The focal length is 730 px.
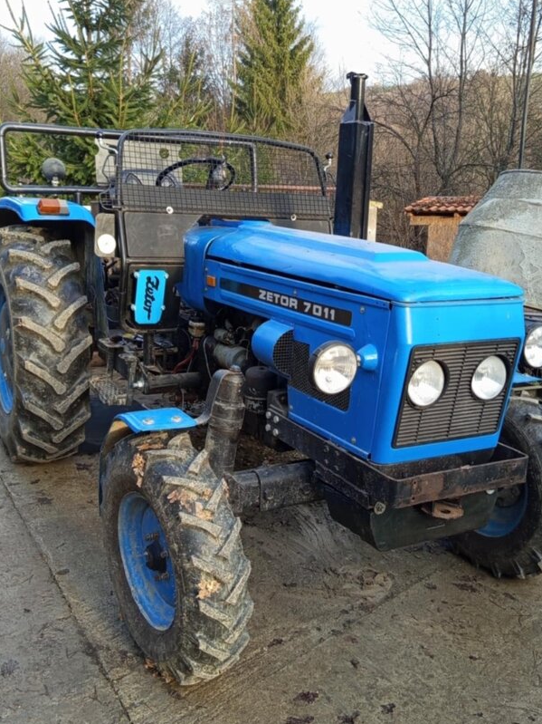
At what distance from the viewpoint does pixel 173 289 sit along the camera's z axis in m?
3.74

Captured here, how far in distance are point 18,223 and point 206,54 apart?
2301cm

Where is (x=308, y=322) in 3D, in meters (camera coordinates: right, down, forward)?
(0.14, -0.15, 2.68)

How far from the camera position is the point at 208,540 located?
231cm

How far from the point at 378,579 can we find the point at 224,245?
1665mm

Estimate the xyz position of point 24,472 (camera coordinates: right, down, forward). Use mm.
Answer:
(-1436, 643, 4306)

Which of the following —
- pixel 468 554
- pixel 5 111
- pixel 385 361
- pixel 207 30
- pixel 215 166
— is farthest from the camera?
pixel 207 30

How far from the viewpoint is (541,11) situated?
1364cm

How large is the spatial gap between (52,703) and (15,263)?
97.8 inches

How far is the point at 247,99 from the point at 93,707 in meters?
21.7

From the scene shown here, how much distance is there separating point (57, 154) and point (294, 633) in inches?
309

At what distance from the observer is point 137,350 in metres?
3.98

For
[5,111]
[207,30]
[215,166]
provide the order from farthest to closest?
[207,30] → [5,111] → [215,166]

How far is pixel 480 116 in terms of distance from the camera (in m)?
17.4

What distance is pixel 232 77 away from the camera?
2444 cm

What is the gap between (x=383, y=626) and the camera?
9.62 ft

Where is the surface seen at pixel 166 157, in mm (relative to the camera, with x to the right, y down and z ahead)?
(-594, -1171, 4172)

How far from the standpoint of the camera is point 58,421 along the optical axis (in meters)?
3.94

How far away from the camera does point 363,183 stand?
393 cm

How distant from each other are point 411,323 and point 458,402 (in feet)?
1.31

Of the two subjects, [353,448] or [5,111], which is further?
[5,111]

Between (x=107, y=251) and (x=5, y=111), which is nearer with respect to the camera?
(x=107, y=251)

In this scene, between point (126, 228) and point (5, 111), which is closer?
point (126, 228)
